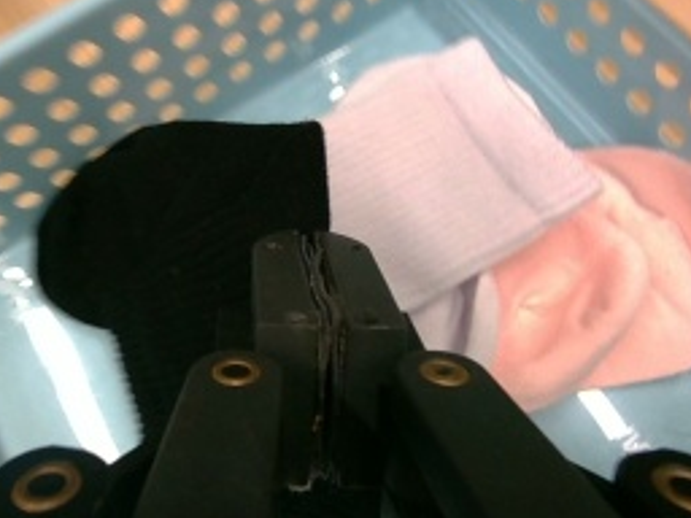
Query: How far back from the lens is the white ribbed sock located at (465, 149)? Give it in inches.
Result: 7.6 in
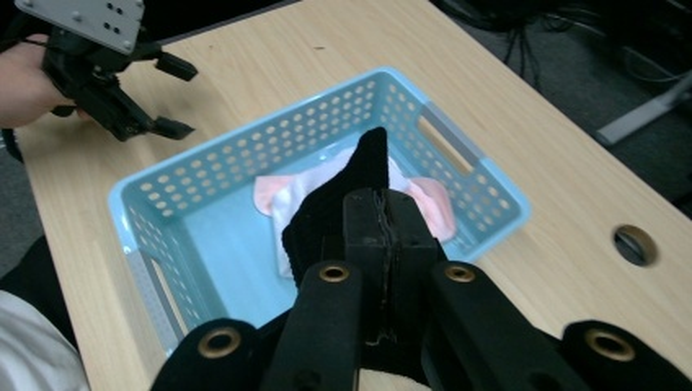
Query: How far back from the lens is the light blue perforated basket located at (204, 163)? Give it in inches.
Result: 12.7 in
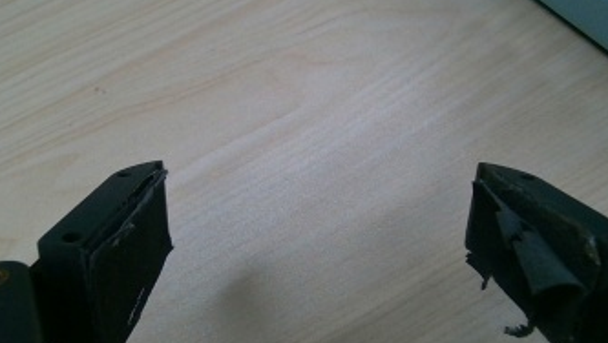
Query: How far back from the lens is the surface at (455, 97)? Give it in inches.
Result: 5.6 in
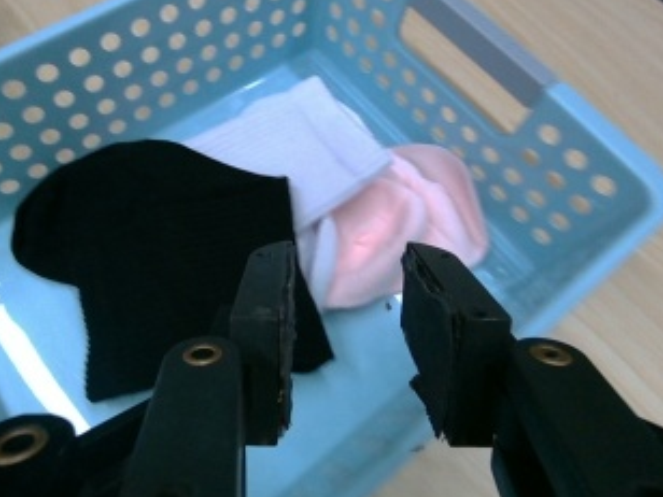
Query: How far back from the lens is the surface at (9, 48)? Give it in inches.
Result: 7.0 in
